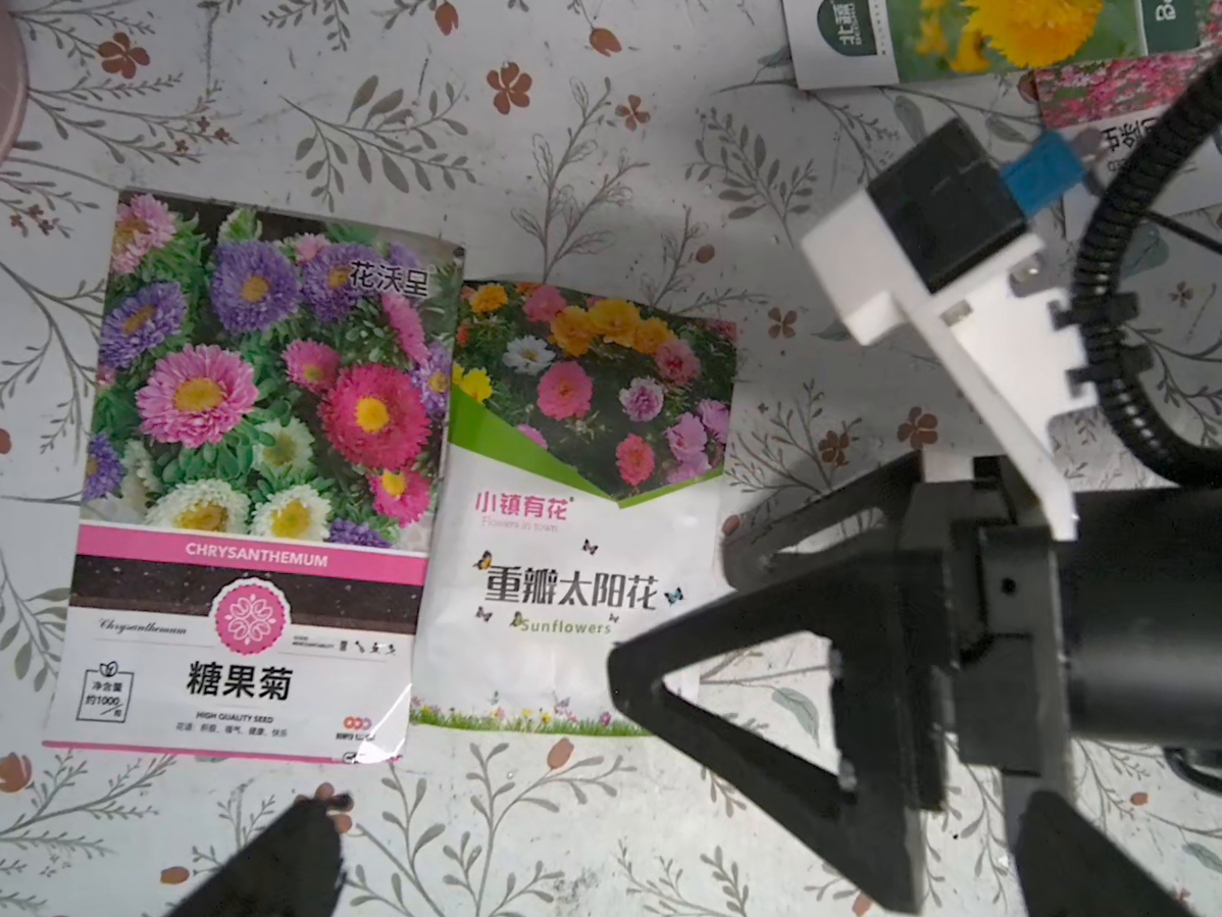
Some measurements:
Estimate the width of the chrysanthemum packet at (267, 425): is it above 20 cm?
no
answer left or right: which way must the chrysanthemum packet move to be horizontally centred in the image?
right
